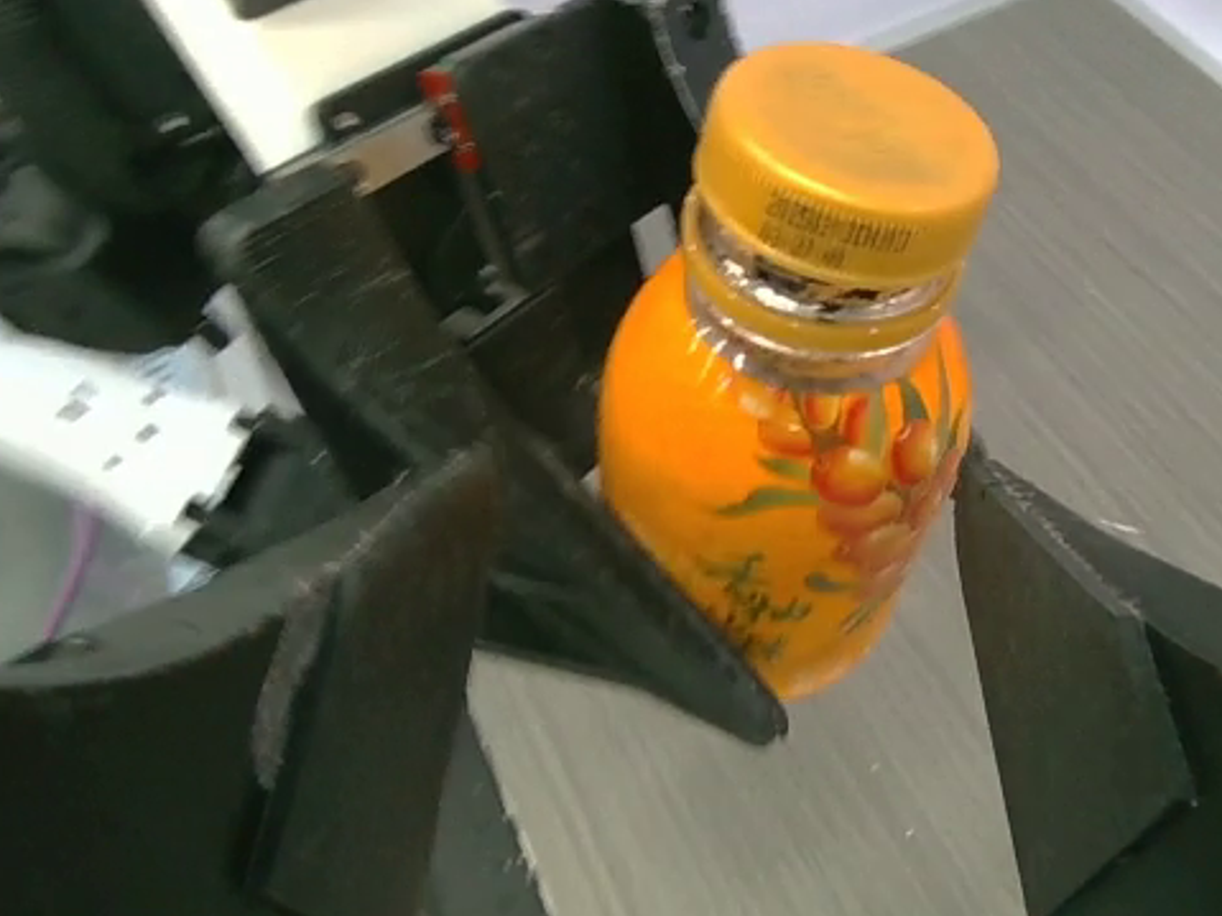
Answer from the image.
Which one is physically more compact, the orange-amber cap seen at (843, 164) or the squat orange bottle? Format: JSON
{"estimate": "orange-amber cap"}
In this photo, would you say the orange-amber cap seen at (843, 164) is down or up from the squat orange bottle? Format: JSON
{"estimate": "up"}
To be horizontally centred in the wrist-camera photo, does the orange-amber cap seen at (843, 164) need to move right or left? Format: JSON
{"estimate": "left"}
